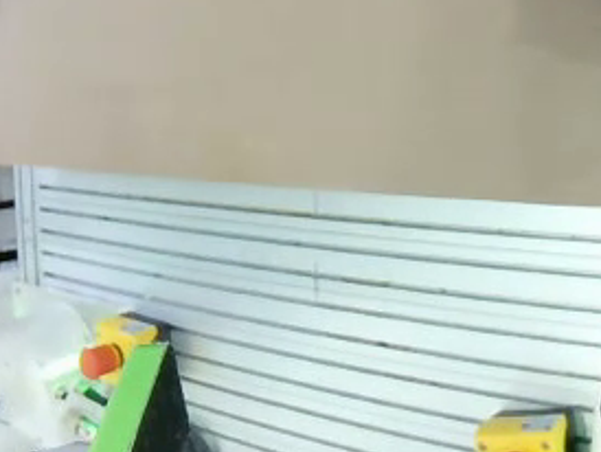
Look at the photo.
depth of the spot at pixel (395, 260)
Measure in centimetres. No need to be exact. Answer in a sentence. From the viewpoint of this photo, the spot at pixel (395, 260) is 74 centimetres away.
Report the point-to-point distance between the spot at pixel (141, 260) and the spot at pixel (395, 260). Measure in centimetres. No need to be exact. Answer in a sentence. The Euclidean distance from the spot at pixel (141, 260) to the spot at pixel (395, 260) measures 35 centimetres.
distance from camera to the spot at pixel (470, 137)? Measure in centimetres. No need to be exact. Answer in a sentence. The distance from the camera to the spot at pixel (470, 137) is 53 centimetres.
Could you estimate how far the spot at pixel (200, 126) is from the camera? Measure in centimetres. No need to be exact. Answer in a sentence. Relative to the camera, the spot at pixel (200, 126) sits at a depth of 68 centimetres.
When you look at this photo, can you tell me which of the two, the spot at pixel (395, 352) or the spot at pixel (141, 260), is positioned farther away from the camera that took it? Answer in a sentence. For the spot at pixel (395, 352) versus the spot at pixel (141, 260), the deeper object is the spot at pixel (141, 260).
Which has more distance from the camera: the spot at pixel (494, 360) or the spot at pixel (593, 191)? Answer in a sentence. Of the spot at pixel (593, 191) and the spot at pixel (494, 360), the one farther from the camera is the spot at pixel (494, 360).
